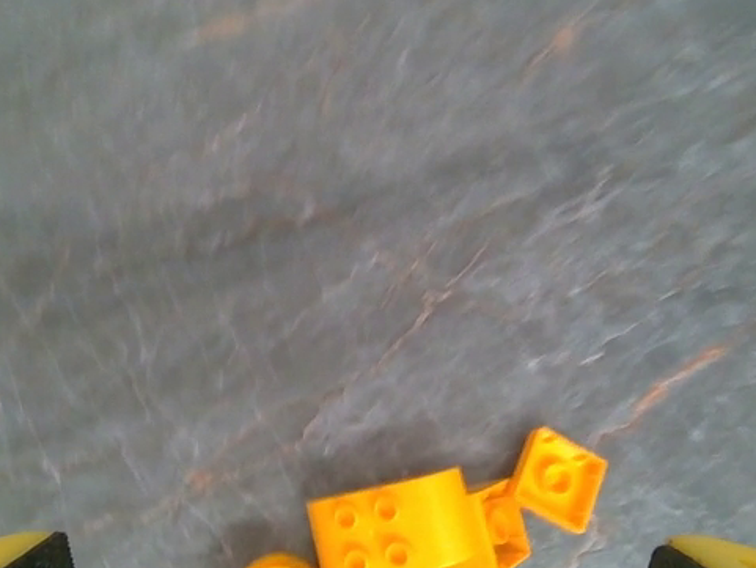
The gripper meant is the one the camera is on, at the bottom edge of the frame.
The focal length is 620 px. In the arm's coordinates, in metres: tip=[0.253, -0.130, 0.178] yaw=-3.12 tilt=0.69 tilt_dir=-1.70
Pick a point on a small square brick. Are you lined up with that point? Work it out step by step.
Small square brick: pixel (560, 480)
Spot straight below the gripper: (318, 513)
Offset right in the picture ≈ 0.098 m
Offset up in the picture ≈ 0.011 m
Picture right, in the arm's axes = (cos(yaw), sin(yaw)) = (cos(-3.12), sin(-3.12)) = (-1.000, -0.022)
Picture up, in the arm's axes = (-sin(yaw), cos(yaw)) = (0.022, -1.000)
Move = offset right × picture right + offset up × picture up = 0.098 × (-1.000, -0.022) + 0.011 × (0.022, -1.000) = (-0.098, -0.013) m
New position = tip + move = (0.253, -0.130) + (-0.098, -0.013) = (0.155, -0.143) m
Length of the move = √((-0.098)² + (-0.013)²) = 0.099 m
Lined up (within 0.02 m)? 0.099 ≥ 0.02, so no
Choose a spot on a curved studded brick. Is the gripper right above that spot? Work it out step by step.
Curved studded brick: pixel (400, 531)
Spot straight below the gripper: (318, 513)
Offset right in the picture ≈ 0.029 m
Offset up in the picture ≈ -0.006 m
Picture right, in the arm's axes = (cos(yaw), sin(yaw)) = (cos(-3.12), sin(-3.12)) = (-1.000, -0.022)
Picture up, in the arm's axes = (-sin(yaw), cos(yaw)) = (0.022, -1.000)
Move = offset right × picture right + offset up × picture up = 0.029 × (-1.000, -0.022) + (-0.006) × (0.022, -1.000) = (-0.029, 0.005) m
New position = tip + move = (0.253, -0.130) + (-0.029, 0.005) = (0.224, -0.125) m
Length of the move = √((-0.029)² + 0.005²) = 0.029 m
Lined up (within 0.02 m)? 0.029 ≥ 0.02, so no
